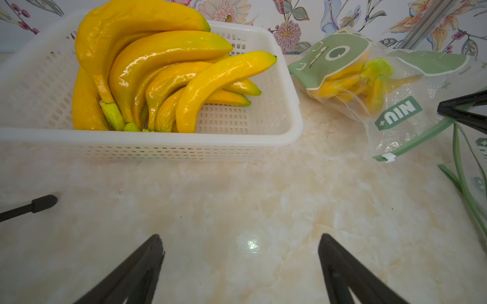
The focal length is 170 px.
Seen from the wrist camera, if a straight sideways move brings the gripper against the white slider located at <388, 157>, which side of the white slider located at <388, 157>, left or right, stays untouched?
Right.
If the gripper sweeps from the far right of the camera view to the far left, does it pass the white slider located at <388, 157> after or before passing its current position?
Before.
